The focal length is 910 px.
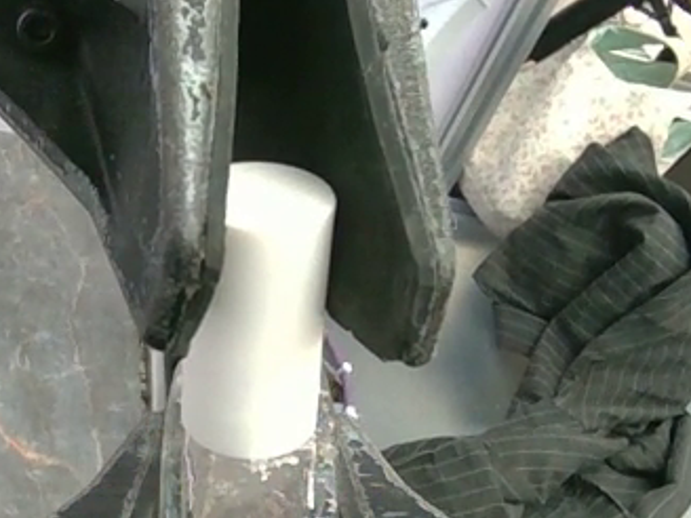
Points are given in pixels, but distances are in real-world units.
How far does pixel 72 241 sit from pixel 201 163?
653mm

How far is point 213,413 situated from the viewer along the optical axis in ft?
0.323

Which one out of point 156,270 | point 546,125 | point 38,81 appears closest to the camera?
point 156,270

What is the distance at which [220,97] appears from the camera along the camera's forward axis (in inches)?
3.25

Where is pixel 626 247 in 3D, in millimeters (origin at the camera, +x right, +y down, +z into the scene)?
(222, -8, 751)

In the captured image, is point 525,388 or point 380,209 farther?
point 525,388

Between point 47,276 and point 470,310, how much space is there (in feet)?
1.221

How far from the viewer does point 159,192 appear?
82 millimetres

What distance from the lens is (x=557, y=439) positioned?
66.9 cm

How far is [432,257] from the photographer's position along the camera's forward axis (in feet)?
0.291

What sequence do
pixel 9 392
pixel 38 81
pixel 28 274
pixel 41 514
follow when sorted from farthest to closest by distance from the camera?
pixel 28 274, pixel 9 392, pixel 41 514, pixel 38 81

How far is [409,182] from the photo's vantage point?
0.089m

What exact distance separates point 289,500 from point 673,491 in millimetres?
650

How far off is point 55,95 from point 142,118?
1.20 inches

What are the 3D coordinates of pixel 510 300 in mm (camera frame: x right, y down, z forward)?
(141, 37, 806)

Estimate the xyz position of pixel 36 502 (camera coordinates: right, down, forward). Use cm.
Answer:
(-18.5, 14.5, 52.2)

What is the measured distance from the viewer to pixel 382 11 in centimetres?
9.5

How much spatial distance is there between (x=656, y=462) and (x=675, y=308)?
0.122 m

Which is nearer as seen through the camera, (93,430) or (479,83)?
(93,430)

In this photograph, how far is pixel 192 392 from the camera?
99 millimetres

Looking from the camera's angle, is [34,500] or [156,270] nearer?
[156,270]

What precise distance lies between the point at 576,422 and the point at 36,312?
1.343 ft

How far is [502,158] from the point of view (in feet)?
2.926
